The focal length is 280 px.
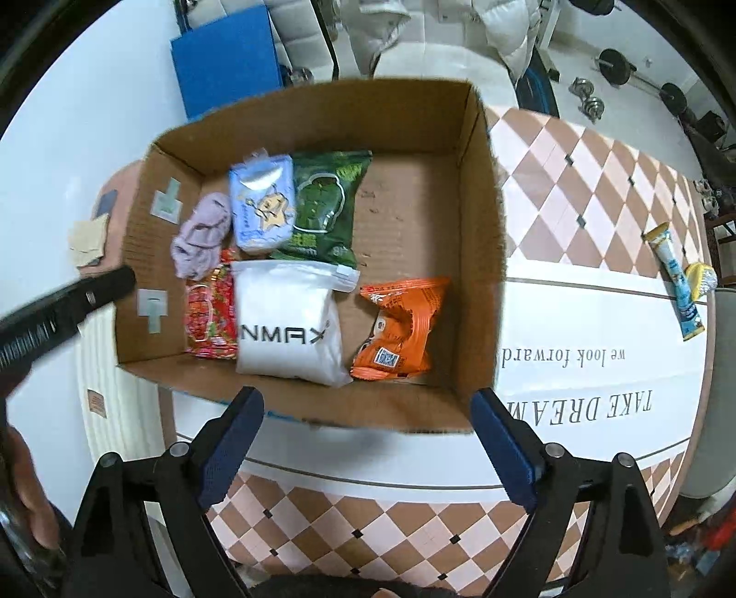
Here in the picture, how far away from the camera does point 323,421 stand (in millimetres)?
159

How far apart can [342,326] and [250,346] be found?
3.46 inches

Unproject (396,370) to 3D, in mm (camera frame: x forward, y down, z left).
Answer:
(220, 46, -25)

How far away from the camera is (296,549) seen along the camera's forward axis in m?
0.28

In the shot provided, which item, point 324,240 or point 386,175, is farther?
point 386,175

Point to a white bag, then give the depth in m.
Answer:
(288,322), 0.220 m

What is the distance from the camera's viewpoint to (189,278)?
0.25m

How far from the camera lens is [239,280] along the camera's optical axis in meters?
0.24

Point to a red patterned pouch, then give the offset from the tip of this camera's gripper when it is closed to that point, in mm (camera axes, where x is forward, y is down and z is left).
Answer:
(207, 313), offset (123, -35, 158)

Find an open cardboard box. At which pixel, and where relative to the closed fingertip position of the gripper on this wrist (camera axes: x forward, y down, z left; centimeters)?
(479, 221), offset (6.1, -10.3, -8.2)

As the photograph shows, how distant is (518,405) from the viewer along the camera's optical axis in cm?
24.7

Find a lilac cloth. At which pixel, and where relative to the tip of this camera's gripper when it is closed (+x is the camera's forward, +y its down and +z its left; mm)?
(203, 235), offset (107, -110, 158)

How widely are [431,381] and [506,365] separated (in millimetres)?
78

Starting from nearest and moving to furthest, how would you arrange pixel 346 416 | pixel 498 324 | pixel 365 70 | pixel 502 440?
pixel 502 440 → pixel 498 324 → pixel 346 416 → pixel 365 70

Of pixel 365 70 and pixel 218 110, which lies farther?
pixel 365 70

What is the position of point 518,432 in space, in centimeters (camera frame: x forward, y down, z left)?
(7.4, 3.8, -4.8)

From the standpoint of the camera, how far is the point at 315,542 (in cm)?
27.2

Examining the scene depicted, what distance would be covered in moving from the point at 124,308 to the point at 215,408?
0.527 feet

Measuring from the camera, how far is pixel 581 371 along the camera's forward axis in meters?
0.24

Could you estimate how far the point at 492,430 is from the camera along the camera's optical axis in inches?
3.37

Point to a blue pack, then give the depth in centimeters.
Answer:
(265, 207), 26.3 centimeters

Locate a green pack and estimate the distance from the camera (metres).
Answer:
(327, 207), 0.234 metres

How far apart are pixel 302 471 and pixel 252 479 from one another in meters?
0.07
